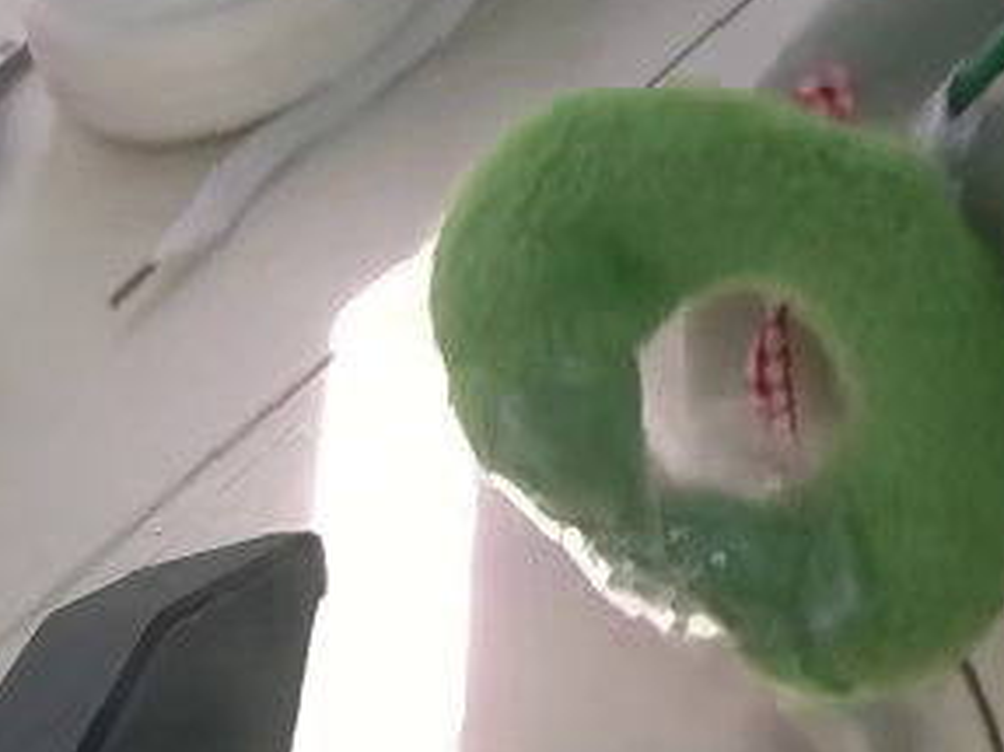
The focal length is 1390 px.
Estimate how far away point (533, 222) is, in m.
0.14
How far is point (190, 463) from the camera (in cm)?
33.0
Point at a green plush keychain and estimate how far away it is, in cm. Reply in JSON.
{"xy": [638, 201], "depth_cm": 13.6}
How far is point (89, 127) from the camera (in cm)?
39.8
